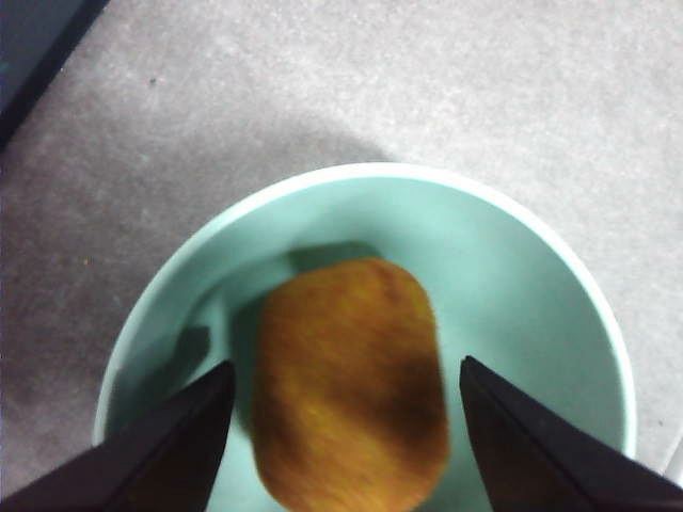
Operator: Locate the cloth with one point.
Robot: I don't see any cloth in this image.
Operator: Looking at this photo, what's the depth of the bowl @ 512,278?
Robot: About 13.2 cm.
